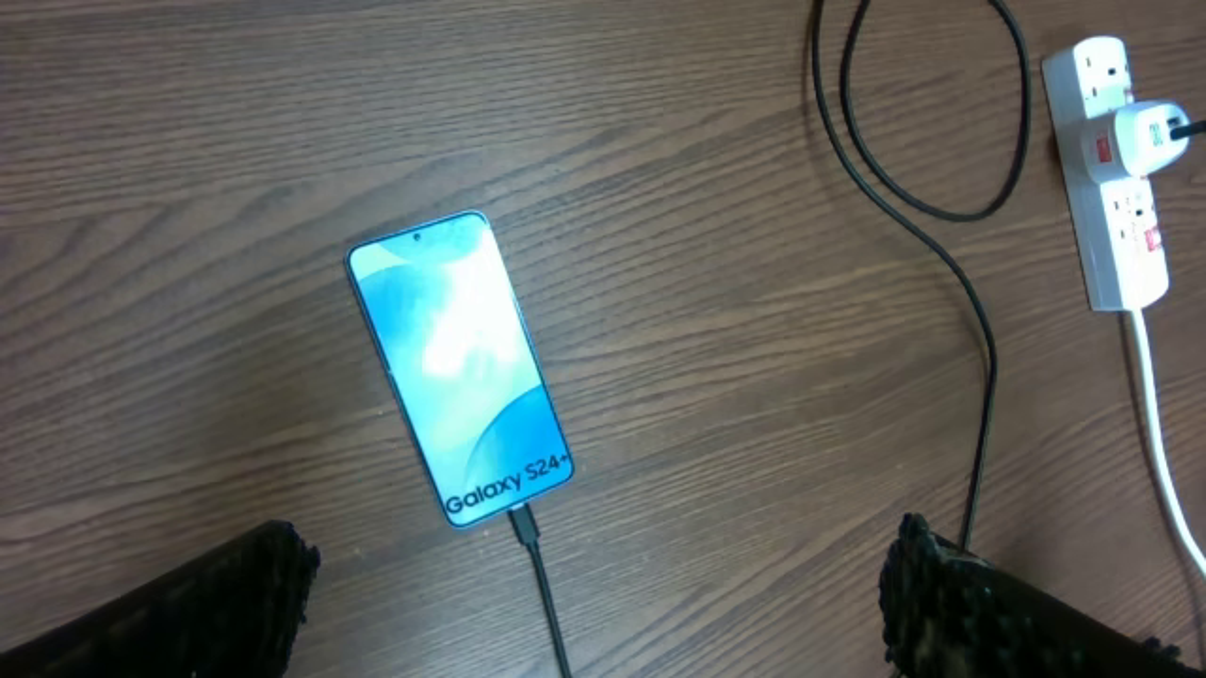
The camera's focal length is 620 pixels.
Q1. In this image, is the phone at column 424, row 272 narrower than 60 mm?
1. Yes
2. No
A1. 2.

